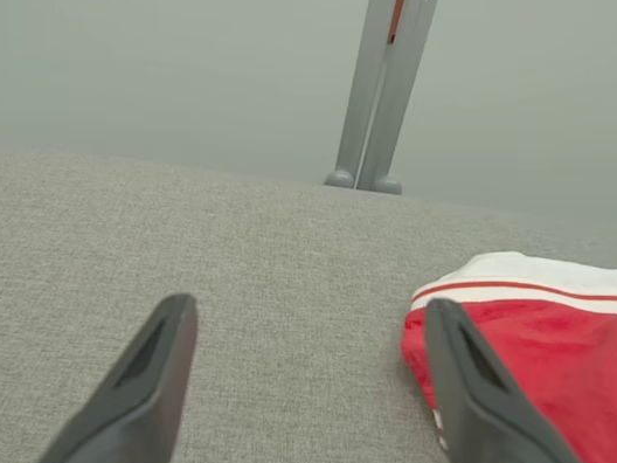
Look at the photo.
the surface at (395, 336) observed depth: 29.5 centimeters
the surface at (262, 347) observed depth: 27.1 centimeters
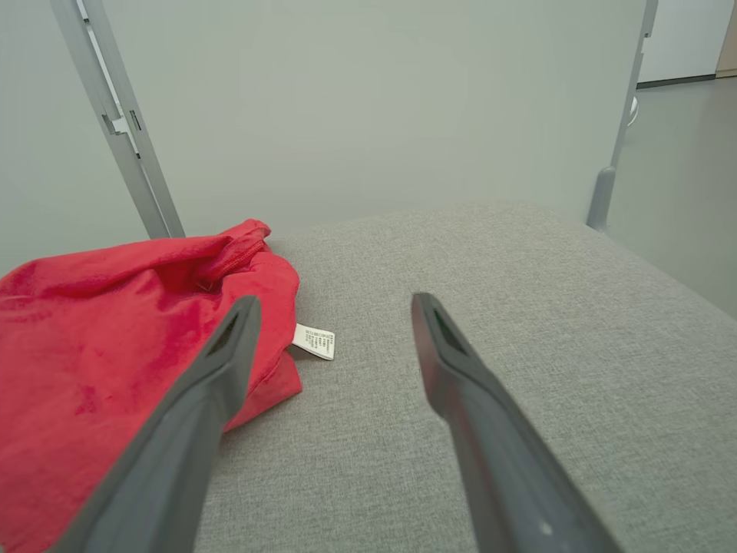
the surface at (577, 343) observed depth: 28.2 centimeters
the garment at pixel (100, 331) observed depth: 22.8 centimeters
